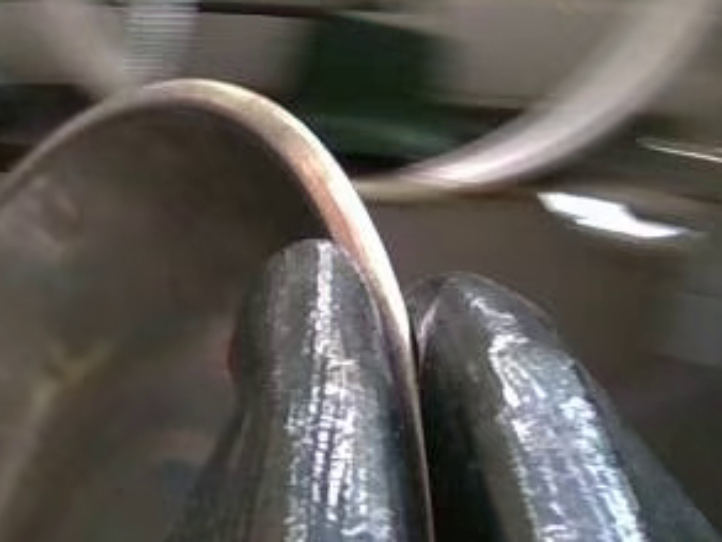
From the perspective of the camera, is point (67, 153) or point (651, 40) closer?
point (67, 153)

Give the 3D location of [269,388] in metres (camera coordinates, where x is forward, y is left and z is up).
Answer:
(0.073, 0.007, -0.009)

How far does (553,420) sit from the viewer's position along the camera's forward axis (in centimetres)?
7.0

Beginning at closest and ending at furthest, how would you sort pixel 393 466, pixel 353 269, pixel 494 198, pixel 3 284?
1. pixel 393 466
2. pixel 353 269
3. pixel 3 284
4. pixel 494 198

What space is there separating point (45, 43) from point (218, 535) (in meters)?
0.318

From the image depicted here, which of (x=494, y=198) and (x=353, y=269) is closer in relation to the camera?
(x=353, y=269)

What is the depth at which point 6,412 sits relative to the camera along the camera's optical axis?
0.209 m

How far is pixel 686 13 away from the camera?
1.178ft

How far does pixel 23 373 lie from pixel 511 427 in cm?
16.1

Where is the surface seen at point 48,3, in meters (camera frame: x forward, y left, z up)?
(0.329, 0.107, 0.092)

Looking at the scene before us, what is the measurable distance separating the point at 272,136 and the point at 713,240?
26.4cm

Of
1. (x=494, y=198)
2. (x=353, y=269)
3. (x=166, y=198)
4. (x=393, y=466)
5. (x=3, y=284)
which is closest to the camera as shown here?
(x=393, y=466)

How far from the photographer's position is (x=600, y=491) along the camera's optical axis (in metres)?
0.065

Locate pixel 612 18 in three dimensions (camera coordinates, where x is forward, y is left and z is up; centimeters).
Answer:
(37.6, -9.2, 9.3)

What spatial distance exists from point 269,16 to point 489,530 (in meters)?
0.317

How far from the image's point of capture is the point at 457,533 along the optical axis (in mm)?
70

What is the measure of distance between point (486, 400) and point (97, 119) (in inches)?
4.57

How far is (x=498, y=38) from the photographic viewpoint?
39.1cm

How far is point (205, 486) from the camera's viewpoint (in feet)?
0.227

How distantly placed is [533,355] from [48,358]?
0.495ft

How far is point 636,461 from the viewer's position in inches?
2.74

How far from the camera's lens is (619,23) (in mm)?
375
